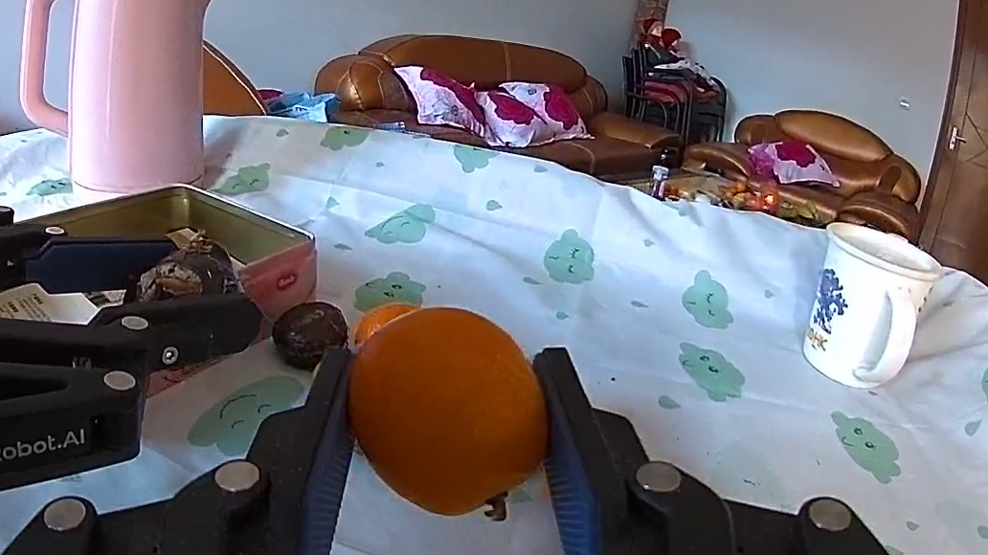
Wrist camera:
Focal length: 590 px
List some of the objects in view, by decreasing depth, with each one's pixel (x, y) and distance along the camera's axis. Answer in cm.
pink and white pillow: [550, 102]; 317.6 cm
pink and white pillow: [788, 161]; 299.5 cm
brown leather sofa: [879, 188]; 282.6 cm
pink and white pillow: [509, 122]; 282.0 cm
brown leather sofa: [366, 84]; 267.3 cm
pink and white pillow: [439, 99]; 260.5 cm
white floral mug: [874, 285]; 30.5 cm
dark brown round fruit: [303, 334]; 29.4 cm
dark brown round fruit: [182, 273]; 17.0 cm

